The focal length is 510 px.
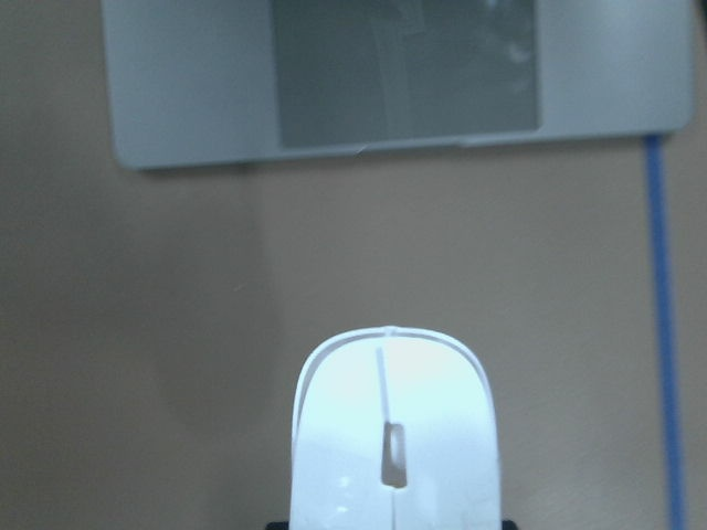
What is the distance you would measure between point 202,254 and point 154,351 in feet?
0.197

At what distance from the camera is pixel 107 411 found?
283 mm

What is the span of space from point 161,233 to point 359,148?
4.59 inches

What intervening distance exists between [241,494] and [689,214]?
0.299 metres

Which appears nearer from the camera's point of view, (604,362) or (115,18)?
(115,18)

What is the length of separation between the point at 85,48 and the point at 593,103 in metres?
0.274

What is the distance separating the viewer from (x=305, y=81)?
27.0cm

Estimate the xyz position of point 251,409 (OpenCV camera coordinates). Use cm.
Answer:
(-5.7, 7.9, 28.6)

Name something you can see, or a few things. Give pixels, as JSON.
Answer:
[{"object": "mouse", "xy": [391, 441]}]

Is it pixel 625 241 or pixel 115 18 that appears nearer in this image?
pixel 115 18

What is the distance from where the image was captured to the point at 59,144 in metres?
0.274

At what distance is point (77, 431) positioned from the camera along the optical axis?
0.928 ft

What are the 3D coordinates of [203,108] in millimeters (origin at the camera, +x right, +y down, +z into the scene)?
(-79, -83, 270)

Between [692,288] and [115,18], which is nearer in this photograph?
[115,18]

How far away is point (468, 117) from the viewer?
275mm

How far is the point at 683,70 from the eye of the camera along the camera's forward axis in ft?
0.916

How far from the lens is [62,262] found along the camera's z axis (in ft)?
0.911

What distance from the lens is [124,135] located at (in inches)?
10.62
